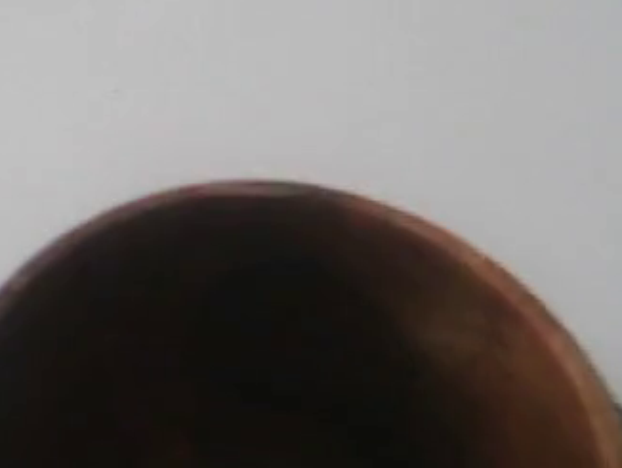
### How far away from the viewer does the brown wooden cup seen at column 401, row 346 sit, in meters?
0.113

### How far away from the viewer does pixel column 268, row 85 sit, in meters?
0.251

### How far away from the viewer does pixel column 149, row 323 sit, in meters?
0.111

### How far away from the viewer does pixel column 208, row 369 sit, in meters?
0.120

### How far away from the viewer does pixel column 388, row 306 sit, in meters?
0.111

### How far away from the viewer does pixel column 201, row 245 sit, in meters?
0.108

